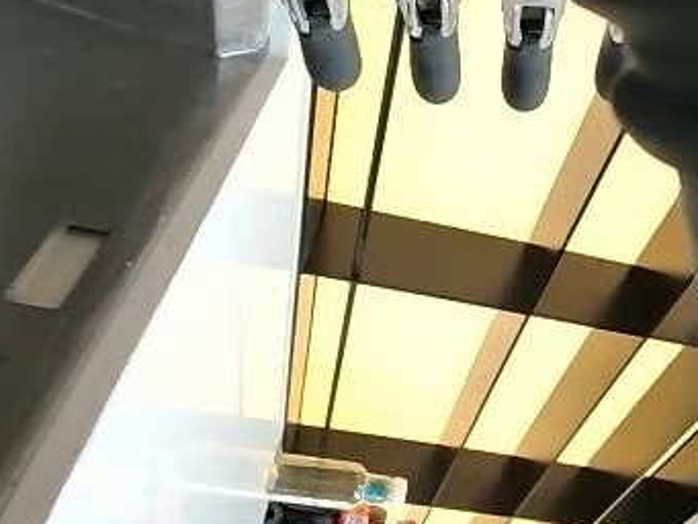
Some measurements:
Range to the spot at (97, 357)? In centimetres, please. About 30.6cm.
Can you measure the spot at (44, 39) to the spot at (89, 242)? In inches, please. About 7.3in.
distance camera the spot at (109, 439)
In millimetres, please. About 303mm.
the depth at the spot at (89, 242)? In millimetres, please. About 352mm.
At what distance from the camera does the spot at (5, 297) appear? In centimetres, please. About 32.6cm.
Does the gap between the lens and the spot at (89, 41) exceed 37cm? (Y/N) Y.
